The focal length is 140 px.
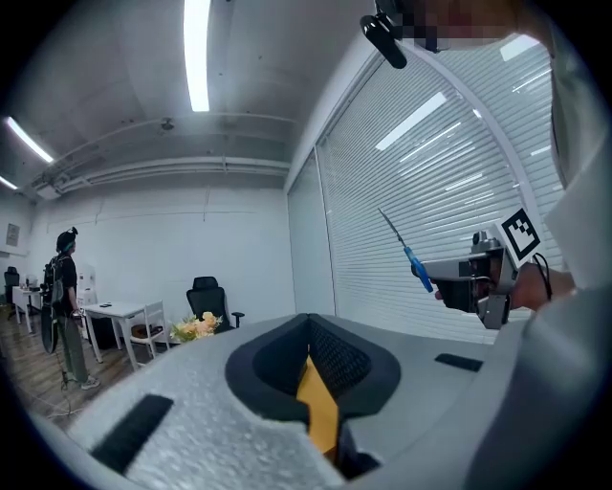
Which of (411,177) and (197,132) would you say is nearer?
(411,177)

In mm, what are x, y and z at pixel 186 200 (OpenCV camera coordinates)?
(-2012, -720, 1953)

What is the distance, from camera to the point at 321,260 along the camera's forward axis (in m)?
1.262

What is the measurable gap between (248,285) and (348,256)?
1732 mm

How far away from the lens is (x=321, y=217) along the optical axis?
4.095 feet

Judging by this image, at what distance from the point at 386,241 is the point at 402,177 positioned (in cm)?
31.8

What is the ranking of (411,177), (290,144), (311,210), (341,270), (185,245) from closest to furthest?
(411,177)
(341,270)
(311,210)
(185,245)
(290,144)

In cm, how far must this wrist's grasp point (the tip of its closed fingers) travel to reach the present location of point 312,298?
146.8

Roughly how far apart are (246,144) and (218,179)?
0.811 m

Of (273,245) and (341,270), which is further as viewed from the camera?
(273,245)

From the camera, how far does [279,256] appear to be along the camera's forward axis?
2301 millimetres

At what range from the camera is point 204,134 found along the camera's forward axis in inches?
67.44

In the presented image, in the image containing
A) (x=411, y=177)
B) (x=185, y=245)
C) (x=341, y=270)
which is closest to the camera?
(x=411, y=177)

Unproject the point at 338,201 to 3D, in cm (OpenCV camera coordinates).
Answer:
(23.0, -31.3, 103.7)

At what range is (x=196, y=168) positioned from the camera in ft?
5.583

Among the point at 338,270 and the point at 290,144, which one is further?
the point at 290,144

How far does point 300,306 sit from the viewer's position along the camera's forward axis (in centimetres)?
181.7

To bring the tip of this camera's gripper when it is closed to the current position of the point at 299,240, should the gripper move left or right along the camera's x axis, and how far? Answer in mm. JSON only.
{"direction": "left", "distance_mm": 101}

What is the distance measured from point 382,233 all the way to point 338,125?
956 mm

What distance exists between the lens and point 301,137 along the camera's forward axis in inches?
64.63

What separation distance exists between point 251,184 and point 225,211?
692 mm

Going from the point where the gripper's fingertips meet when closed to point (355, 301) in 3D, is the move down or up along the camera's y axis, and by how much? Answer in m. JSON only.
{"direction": "down", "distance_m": 0.327}

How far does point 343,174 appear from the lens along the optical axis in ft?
3.155

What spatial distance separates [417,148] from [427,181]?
0.533 feet

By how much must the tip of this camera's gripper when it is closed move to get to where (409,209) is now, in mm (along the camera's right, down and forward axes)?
(444, -205, 439)

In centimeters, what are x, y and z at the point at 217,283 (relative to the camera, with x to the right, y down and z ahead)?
(-128.3, 57.9, 183.5)

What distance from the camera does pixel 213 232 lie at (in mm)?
2042
